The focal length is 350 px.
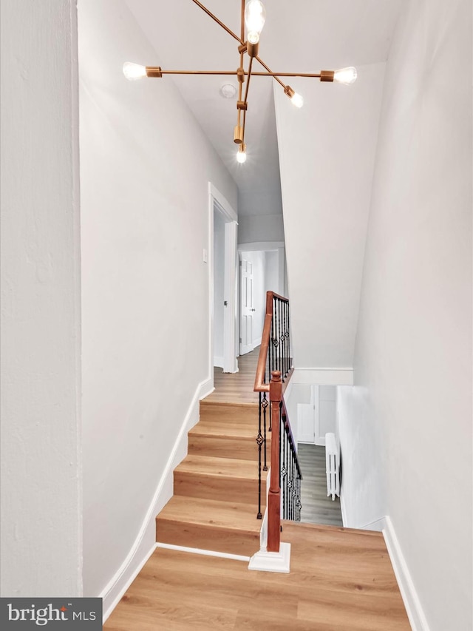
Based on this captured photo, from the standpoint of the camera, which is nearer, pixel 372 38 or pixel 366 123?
pixel 372 38

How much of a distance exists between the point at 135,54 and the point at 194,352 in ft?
7.11

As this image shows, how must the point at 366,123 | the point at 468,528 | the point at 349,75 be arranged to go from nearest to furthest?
1. the point at 468,528
2. the point at 349,75
3. the point at 366,123

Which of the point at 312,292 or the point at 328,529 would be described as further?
the point at 312,292

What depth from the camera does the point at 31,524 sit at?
44 cm

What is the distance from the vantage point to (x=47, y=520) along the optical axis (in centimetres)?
47

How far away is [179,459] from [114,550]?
3.04ft

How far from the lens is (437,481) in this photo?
4.53 ft

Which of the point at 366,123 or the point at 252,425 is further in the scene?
the point at 252,425

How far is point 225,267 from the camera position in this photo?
4.55m

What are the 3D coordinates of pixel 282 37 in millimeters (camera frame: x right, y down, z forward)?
(283, -1705, 2156)

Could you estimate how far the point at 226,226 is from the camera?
4.59m

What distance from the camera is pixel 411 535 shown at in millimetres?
1719

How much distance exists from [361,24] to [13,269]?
2.54 metres

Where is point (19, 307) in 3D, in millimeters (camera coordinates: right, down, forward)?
(-263, -10, 427)

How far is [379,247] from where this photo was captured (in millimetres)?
2539

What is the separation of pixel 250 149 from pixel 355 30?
1703 mm

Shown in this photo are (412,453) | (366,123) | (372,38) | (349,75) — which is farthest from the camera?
(366,123)

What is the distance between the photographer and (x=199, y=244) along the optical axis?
3.27 meters

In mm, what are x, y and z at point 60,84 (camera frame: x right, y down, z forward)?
(-258, -338, 515)

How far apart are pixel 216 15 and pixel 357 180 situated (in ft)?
4.95

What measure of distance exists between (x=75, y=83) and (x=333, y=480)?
7.15 m

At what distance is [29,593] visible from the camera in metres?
0.44
